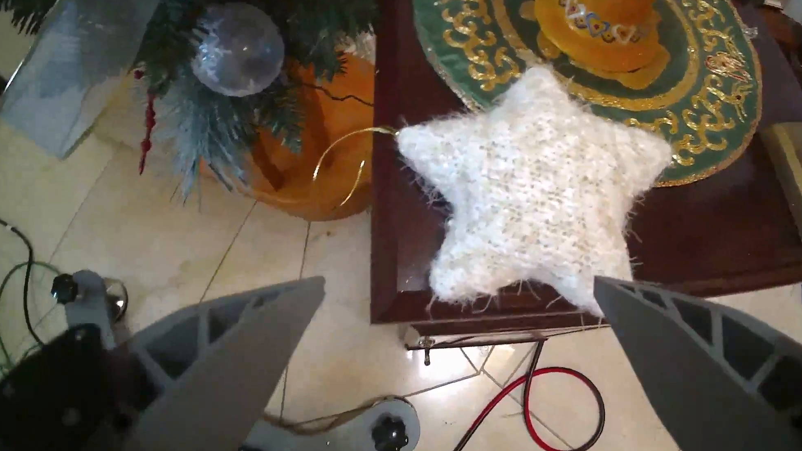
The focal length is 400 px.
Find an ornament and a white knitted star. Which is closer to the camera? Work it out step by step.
Ornament: pixel (239, 59), depth ~ 30.4 cm
White knitted star: pixel (541, 180), depth ~ 15.5 cm
Depths: 15.5 < 30.4
Answer: white knitted star
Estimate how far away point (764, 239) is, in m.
0.214
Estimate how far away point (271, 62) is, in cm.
33.1
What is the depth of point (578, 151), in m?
0.161
